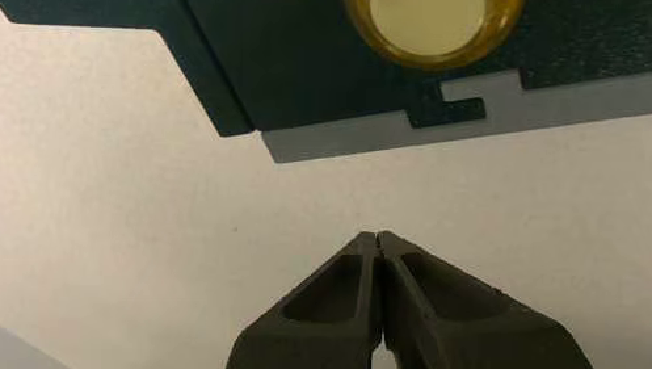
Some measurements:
Point x=244, y=41 nearer to the lens than point x=287, y=272?
Answer:
yes
Quick one: depth of point x=272, y=63? Round it.
Answer:
approximately 5 in
What's the as-the-crow-flies distance from point x=287, y=272 to point x=244, y=41? Round it.
Answer:
approximately 9 in
Looking at this photo, is point x=289, y=200 or point x=259, y=7 farther from where the picture was taken?
Answer:
point x=289, y=200
I'm wondering how far point x=272, y=63 is from point x=289, y=200. Round it.
Answer:
approximately 7 in
how far point x=580, y=95 from point x=259, y=7
Round it.
Answer:
approximately 3 in
Looking at this photo, what's the depth of point x=264, y=71? Round it.
Answer:
approximately 5 in
